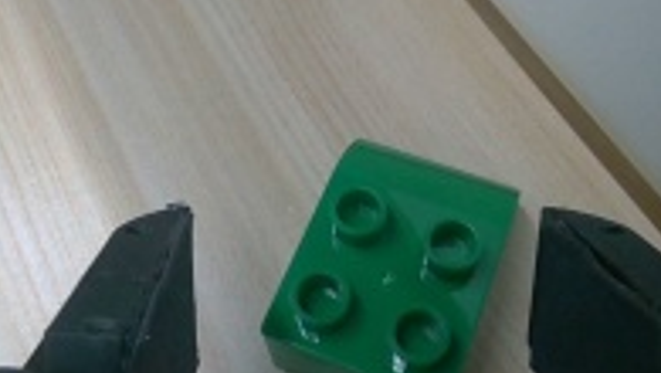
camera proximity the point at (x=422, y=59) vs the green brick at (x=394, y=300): green brick at (x=394, y=300)
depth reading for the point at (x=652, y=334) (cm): 7
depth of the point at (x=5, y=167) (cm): 15
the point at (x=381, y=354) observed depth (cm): 11
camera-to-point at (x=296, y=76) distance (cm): 16
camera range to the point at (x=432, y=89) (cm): 16
